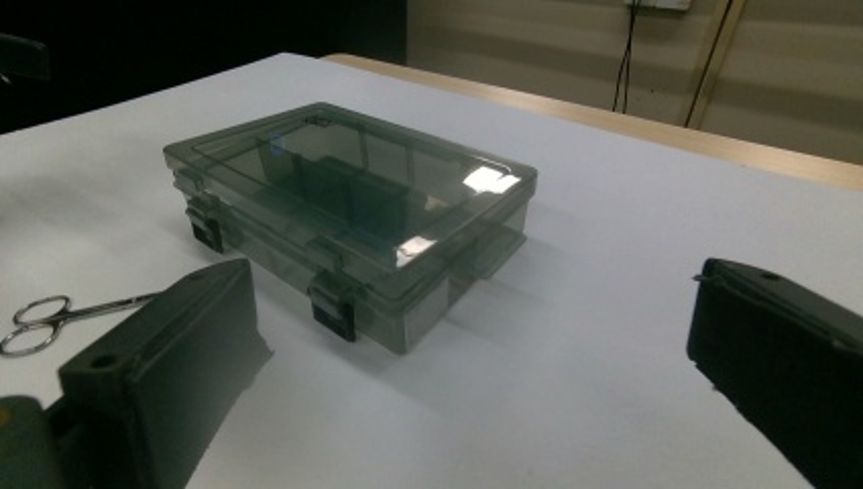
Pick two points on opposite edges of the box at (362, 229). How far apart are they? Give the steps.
True size ≈ 21.1 cm
Opposite edges: (168, 168), (496, 271)
Apparent size = sqrt((496 - 168)^2 + (271 - 168)^2) = 344 px
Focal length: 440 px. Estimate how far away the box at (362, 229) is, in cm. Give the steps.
Depth = focal length * true size / apparent size = 440 * 21.1 / 344 = 27.0 cm
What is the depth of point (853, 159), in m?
1.192
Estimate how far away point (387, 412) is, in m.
0.195
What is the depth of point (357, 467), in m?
0.176
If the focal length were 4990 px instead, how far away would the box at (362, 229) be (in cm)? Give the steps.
Depth = focal length * true size / apparent size = 4990 * 21.1 / 344 = 306.1 cm
